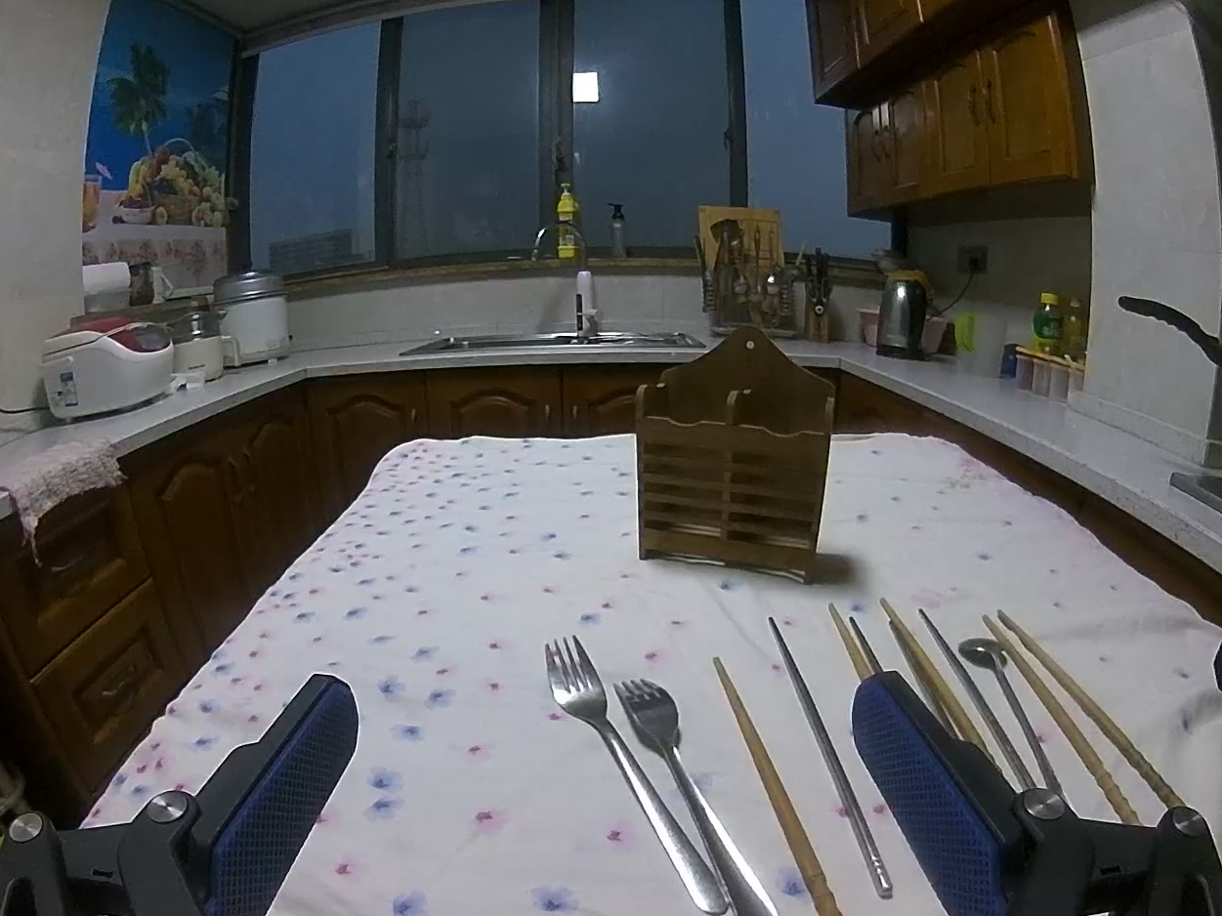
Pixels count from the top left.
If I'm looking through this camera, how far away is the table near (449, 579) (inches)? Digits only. 17.9
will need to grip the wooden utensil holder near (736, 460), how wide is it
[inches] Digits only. 5.8
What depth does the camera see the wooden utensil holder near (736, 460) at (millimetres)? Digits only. 438
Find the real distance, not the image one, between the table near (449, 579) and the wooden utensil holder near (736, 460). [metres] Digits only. 0.236
